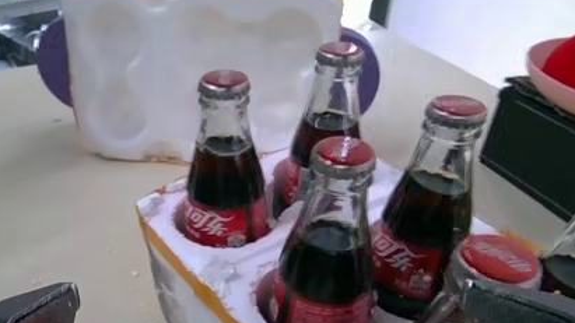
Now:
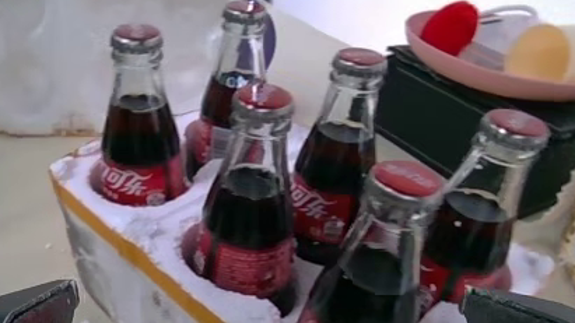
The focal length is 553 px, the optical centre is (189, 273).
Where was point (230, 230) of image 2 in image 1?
[304, 282]
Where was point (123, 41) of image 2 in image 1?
[211, 87]
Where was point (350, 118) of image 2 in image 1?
[444, 168]
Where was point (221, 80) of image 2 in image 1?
[311, 121]
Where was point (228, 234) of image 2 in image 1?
[302, 286]
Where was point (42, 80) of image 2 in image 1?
[142, 110]
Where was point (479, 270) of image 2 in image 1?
out of view
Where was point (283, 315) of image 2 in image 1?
out of view
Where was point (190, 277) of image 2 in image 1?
out of view
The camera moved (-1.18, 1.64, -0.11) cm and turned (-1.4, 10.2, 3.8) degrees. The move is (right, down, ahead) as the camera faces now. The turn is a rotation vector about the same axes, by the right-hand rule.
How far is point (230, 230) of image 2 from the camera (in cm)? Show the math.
Same point in image 1: (304, 282)
Lens distortion: small
Corrected for the turn = (304, 282) rotated by (1.4, -10.2, -3.8) degrees = (204, 264)
Disparity in y = 264 - 230 = 34 px
Pixels from centre = 264 - 273 = -9 px
Depth = (focal length * move down - pixels from centre * move ahead) / disparity = (553 * 1.64 - (-9) * (-0.11)) / 34 = (906.92 - 0.99) / 34 = 905.93 / 34 = 26.6 cm
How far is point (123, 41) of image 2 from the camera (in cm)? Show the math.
Same point in image 1: (211, 87)
Lens distortion: small
Corrected for the turn = (211, 87) rotated by (1.4, -10.2, -3.8) degrees = (99, 72)
Disparity in y = 72 - 41 = 31 px
Pixels from centre = 72 - 273 = -201 px
Depth = (focal length * move down - pixels from centre * move ahead) / disparity = (553 * 1.64 - (-201) * (-0.11)) / 31 = (906.92 - 22.11) / 31 = 884.81 / 31 = 28.5 cm
